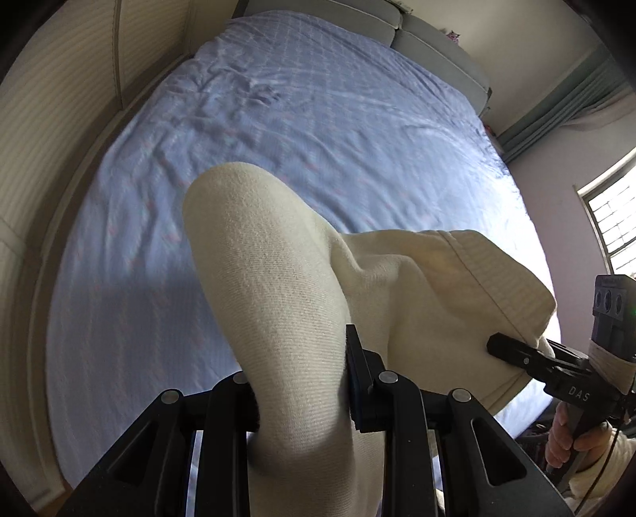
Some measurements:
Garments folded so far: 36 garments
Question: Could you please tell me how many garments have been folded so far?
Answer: So far, 36 garments have been folded.

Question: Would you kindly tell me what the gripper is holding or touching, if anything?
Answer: A cream knitted garment

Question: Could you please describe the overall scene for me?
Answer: The view looks over a bed with a light blue cover and a grey padded headboard, with a window and a curtain off to the right. Black gripper jaws and a cream knitted garment are in the foreground. A person's hand holds another black device at the right edge.

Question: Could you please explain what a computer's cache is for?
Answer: A cache keeps frequently used data close at hand so the computer can get to it faster.

Question: Tell me the distance from the viewpoint to the spot seen at (286,286). Tell me briefly.
Answer: Roughly 0.094 m.

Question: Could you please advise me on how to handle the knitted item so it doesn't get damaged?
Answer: Grip it gently and avoid pulling hard on the knit, so it doesn't stretch or snag.

